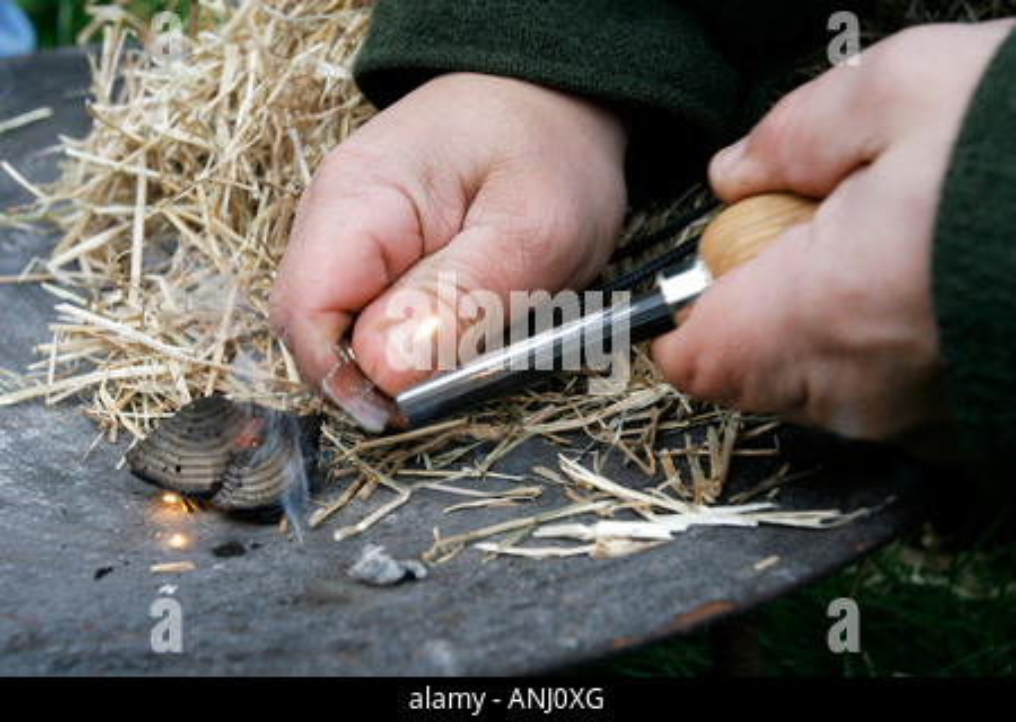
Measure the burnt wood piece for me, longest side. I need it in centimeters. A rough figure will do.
It measures roughly 6 cm.
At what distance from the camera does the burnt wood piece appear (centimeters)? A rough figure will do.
48 cm, roughly.
